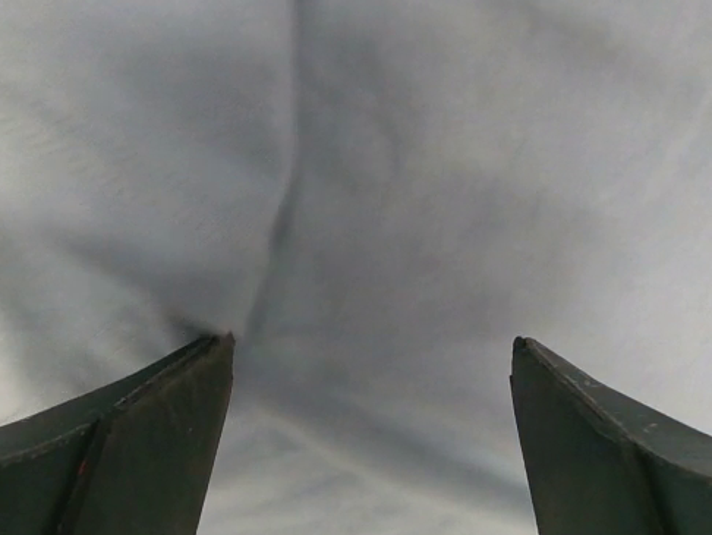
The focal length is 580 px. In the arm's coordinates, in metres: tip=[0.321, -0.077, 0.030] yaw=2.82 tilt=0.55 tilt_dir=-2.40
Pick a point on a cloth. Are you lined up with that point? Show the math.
Cloth: pixel (387, 150)
Going straight down, the gripper lands at: (353, 313)
Error right in the image ≈ 0.010 m
Error up in the image ≈ 0.046 m
Image right, in the arm's axes = (cos(yaw), sin(yaw)) = (cos(2.82), sin(2.82)) = (-0.949, 0.316)
Image up, in the arm's axes = (-sin(yaw), cos(yaw)) = (-0.316, -0.949)
Move = error right · image right + error up · image up = 0.010 · (-0.949, 0.316) + 0.046 · (-0.316, -0.949) = (-0.024, -0.040) m
Goal = tip + move = (0.321, -0.077) + (-0.024, -0.040) = (0.297, -0.117) m
Distance to move = √((-0.024)² + (-0.040)²) = 0.047 m
Lined up (within 0.02 m)? 0.047 ≥ 0.02, so no
